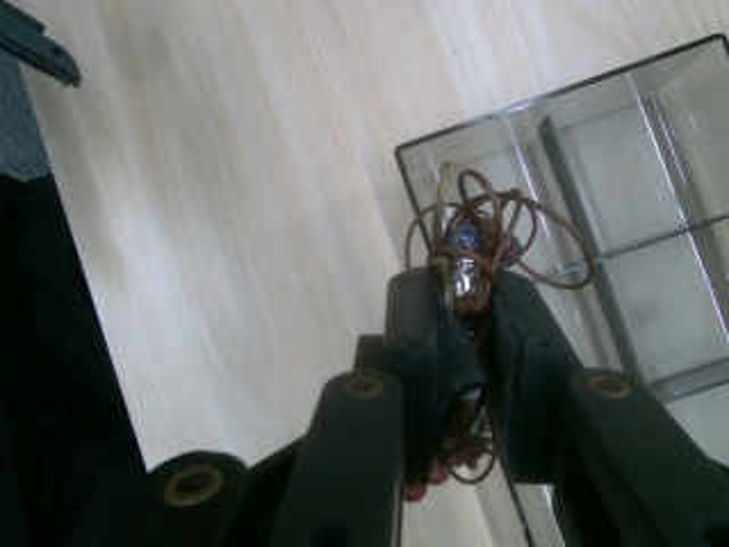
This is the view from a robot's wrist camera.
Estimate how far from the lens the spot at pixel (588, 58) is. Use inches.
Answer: Approximately 8.3 in
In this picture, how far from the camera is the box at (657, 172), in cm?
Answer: Approximately 20.4 cm
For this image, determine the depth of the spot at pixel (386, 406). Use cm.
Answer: Approximately 6.7 cm
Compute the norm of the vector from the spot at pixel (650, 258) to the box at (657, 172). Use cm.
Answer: Approximately 3.8 cm
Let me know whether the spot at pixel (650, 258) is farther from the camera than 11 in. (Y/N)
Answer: N
